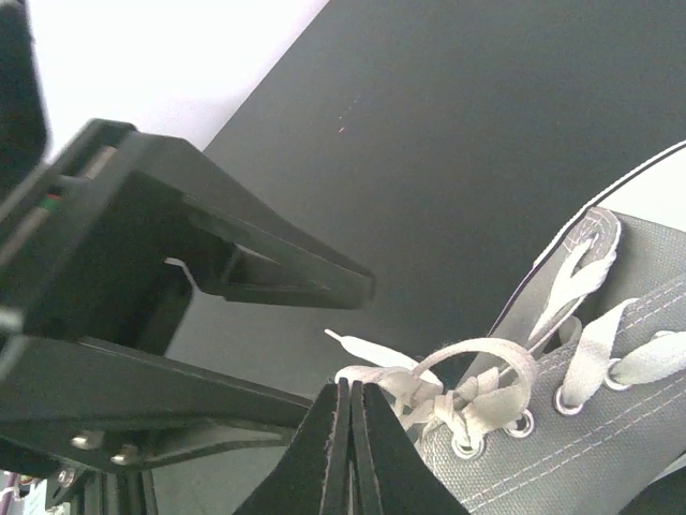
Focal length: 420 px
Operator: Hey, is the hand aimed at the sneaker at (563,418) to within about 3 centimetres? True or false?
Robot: false
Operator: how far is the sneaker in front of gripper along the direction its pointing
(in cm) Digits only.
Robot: 2.1
